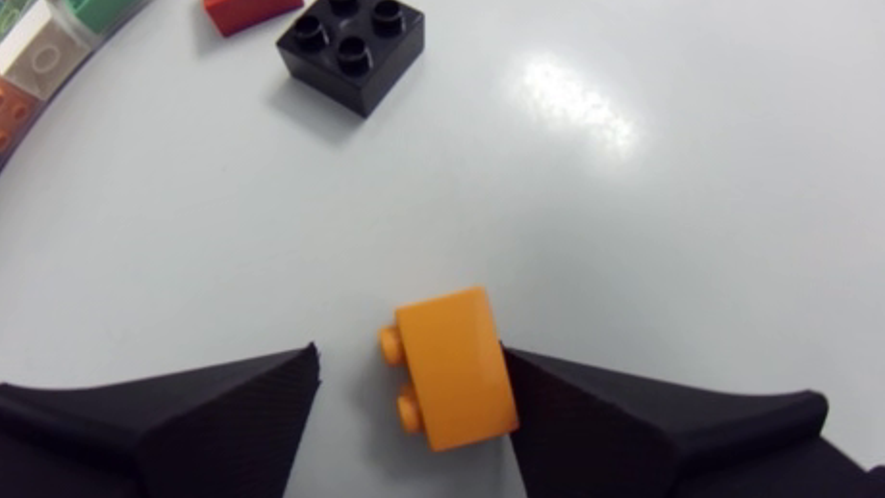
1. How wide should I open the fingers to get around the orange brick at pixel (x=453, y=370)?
2.0 centimetres.
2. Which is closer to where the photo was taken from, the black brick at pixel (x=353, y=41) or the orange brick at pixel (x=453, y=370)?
The orange brick.
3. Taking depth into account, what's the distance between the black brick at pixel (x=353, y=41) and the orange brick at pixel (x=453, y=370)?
8.7 centimetres.
